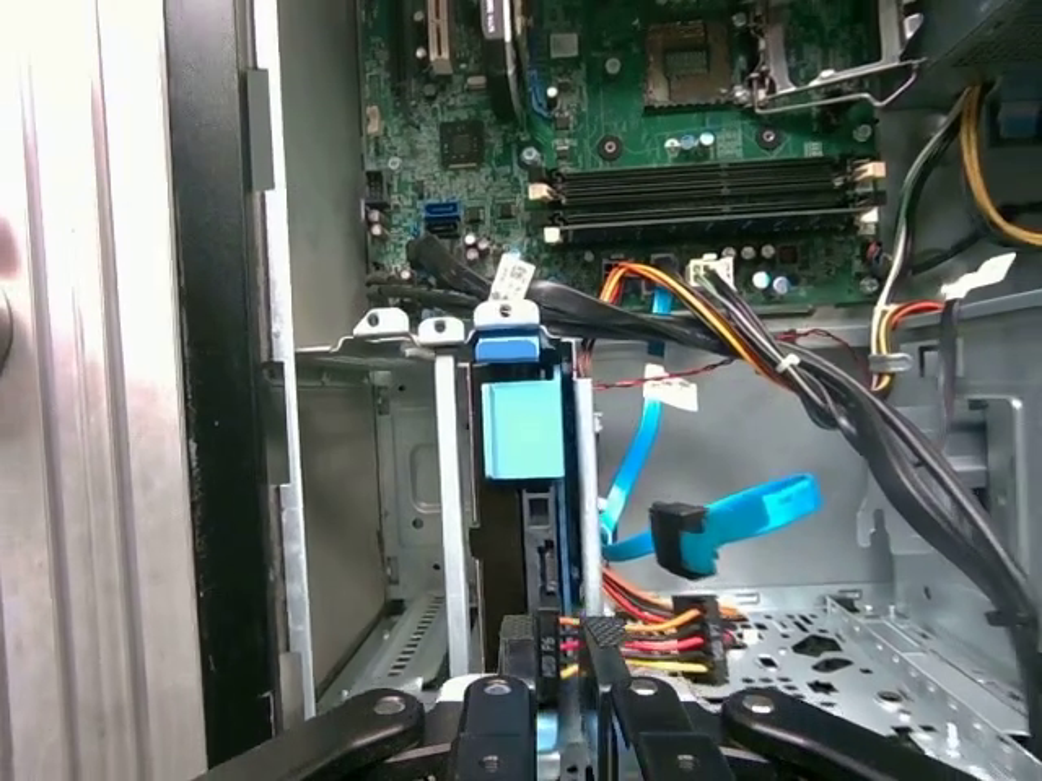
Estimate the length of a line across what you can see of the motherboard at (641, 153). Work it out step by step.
Physical span ≈ 24.2 cm
Edge pixels: (365, 153), (875, 153)
Span in the image = 875 - 365 = 510 px
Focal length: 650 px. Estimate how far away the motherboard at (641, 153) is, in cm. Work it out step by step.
Depth = focal length · physical span / span in the image = 650 · 24.2 / 510 = 30.8 cm
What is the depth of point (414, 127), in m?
0.310
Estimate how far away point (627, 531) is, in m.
0.331
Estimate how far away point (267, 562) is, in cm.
16.3
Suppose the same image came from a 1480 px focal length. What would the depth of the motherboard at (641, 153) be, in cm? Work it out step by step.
Depth = focal length · physical span / span in the image = 1480 · 24.2 / 510 = 70.2 cm
